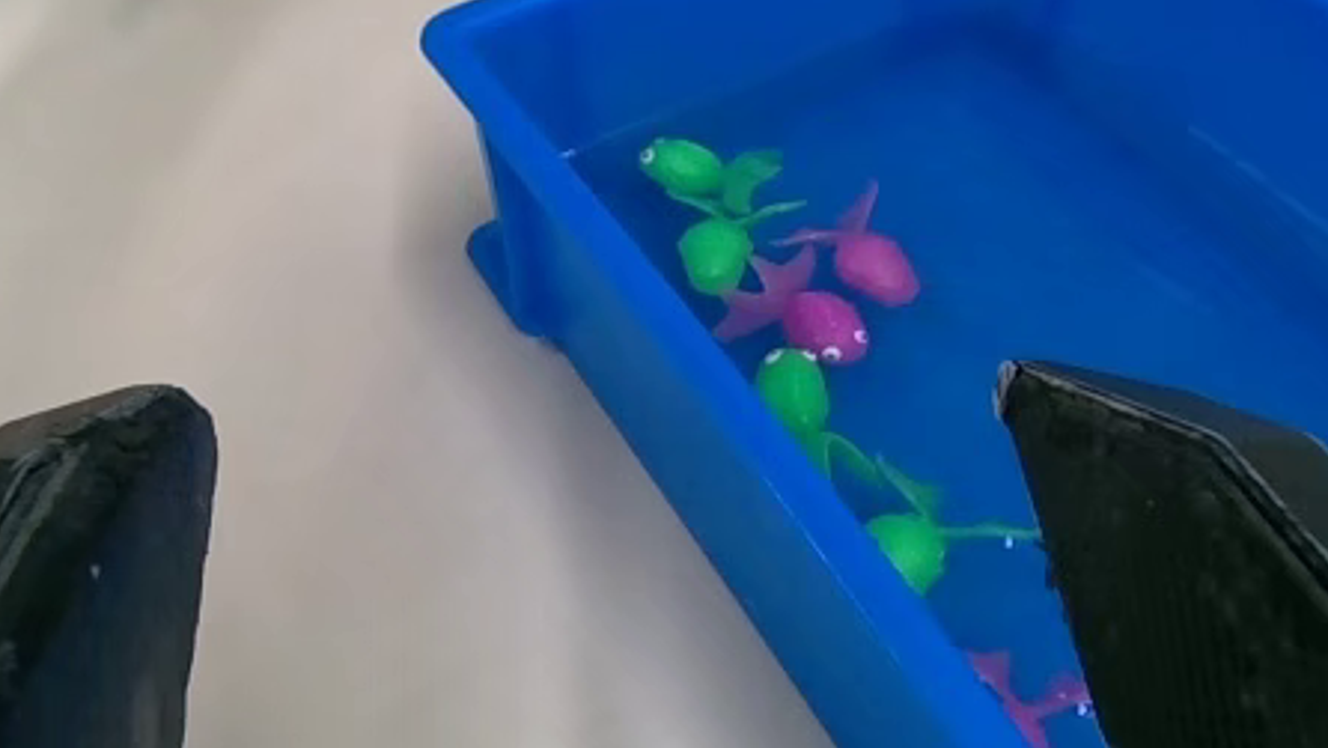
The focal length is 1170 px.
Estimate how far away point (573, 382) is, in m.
0.303
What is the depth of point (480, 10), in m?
0.278
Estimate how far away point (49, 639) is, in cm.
6.1
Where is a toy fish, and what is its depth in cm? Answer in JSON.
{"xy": [686, 168], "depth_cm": 30.2}
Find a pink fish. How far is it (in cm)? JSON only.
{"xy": [873, 263], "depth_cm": 28.9}
